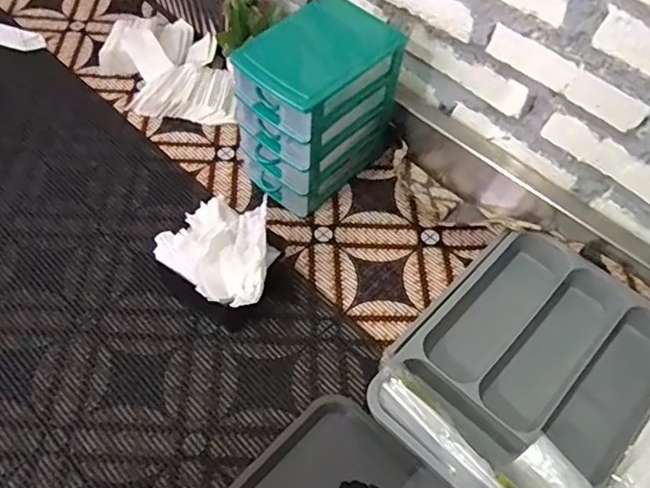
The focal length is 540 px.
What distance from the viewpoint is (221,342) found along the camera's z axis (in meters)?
0.67

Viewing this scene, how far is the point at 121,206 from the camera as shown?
2.548ft

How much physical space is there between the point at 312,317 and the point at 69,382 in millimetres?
304

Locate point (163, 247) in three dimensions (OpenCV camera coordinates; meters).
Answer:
(-0.189, 0.005, 0.625)

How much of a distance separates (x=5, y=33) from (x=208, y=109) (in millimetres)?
448

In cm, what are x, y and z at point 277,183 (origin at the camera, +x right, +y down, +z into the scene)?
(-7.1, -8.7, 79.8)

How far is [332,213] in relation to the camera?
80.4 centimetres

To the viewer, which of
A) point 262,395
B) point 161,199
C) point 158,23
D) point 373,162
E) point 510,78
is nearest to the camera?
point 262,395

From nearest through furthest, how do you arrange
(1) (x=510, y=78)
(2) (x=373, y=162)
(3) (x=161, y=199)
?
(1) (x=510, y=78)
(3) (x=161, y=199)
(2) (x=373, y=162)

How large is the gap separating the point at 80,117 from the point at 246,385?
0.54 metres

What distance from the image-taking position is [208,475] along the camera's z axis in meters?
0.58

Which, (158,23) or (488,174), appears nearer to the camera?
(488,174)

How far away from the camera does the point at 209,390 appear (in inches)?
25.01

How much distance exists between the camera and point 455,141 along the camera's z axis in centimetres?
82.8

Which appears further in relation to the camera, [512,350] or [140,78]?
[140,78]

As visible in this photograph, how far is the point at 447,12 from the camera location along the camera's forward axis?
2.301 ft

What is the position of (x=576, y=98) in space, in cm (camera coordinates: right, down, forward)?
(28.7, -16.6, 64.4)

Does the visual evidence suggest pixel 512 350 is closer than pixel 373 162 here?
Yes

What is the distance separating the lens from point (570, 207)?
748mm

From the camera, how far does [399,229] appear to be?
2.609 feet

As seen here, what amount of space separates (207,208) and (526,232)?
422mm

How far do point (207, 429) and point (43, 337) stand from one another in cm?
24.0

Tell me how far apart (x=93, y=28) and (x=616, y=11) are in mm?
901
